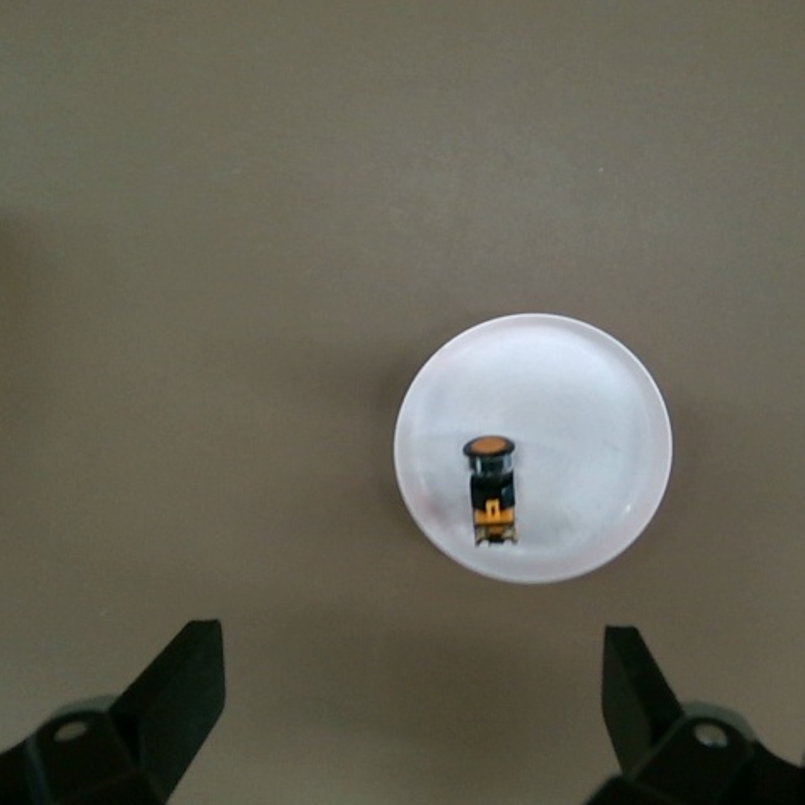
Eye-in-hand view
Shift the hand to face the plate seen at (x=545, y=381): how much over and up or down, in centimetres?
6.8 right; 4.4 up
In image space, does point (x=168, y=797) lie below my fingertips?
yes
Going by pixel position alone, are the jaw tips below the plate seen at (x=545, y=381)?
yes
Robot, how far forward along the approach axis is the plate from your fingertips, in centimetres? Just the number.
27.1
